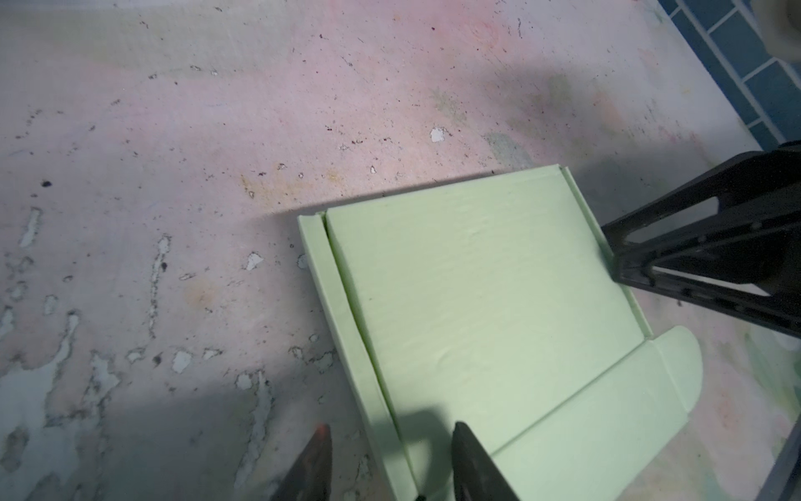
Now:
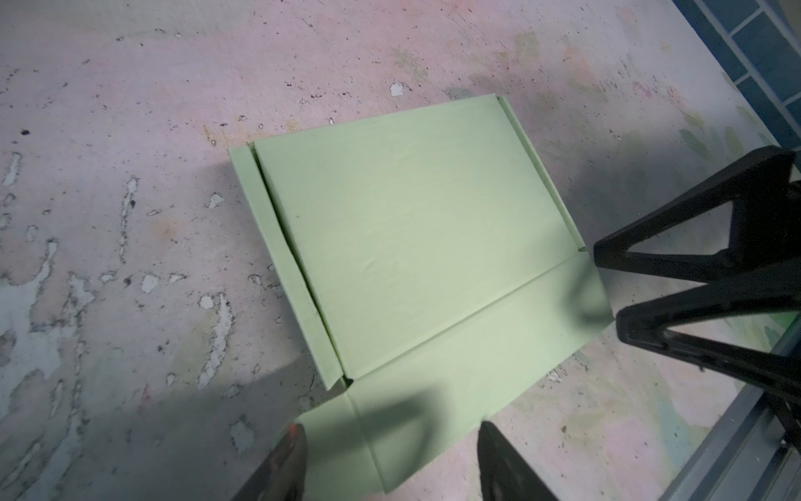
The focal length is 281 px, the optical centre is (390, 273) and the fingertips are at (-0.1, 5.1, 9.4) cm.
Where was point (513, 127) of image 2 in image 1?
[577, 199]
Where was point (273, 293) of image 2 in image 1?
[316, 368]
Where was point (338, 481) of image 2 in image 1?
out of view
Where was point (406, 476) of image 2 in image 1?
out of view
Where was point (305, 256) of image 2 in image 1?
[376, 345]
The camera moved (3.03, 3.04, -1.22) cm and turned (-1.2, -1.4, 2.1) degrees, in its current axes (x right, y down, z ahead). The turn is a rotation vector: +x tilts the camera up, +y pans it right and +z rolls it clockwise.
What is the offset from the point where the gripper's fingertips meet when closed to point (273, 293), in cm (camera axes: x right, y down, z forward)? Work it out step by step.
Same point in image 1: (316, 368)
Lens distortion: small
Corrected for the turn = (316, 368) rotated by (1.2, 1.4, -2.1) degrees = (327, 363)
Disparity in y = 363 − 293 = 70 px
Pixels from centre = 363 − 273 = 90 px
Depth = (focal length × move down − pixels from centre × move ahead) ÷ disparity = (281 × 3.04 − 90 × (-1.22)) ÷ 70 = (854.24 − (-109.8)) ÷ 70 = 964.04 ÷ 70 = 13.8 cm
Right of the camera = (x − centre x) × depth ÷ focal length = (273 − 390) × 13.8 ÷ 281 = -5.7 cm
Down from the camera = (y − centre y) × depth ÷ focal length = (293 − 273) × 13.8 ÷ 281 = 1.0 cm
From the fingertips = (right, down, depth) − fingertips = (-5.7, 1.0, 13.8) − (-0.1, 5.1, 9.4) = (-5.6, -4.1, 4.4) cm
Between the fingers? no
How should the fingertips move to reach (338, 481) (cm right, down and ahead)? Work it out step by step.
Same point in image 1: out of view, so can't triangulate
Estimated depth ≈ 9.9 cm
Right of the camera ≈ -1.8 cm
Down from the camera ≈ 6.8 cm
From the fingertips = (right, down, depth) − fingertips = (-1.8, 6.8, 9.9) − (-0.1, 5.1, 9.4) = (-1.7, 1.7, 0.5) cm
Between the fingers? maybe
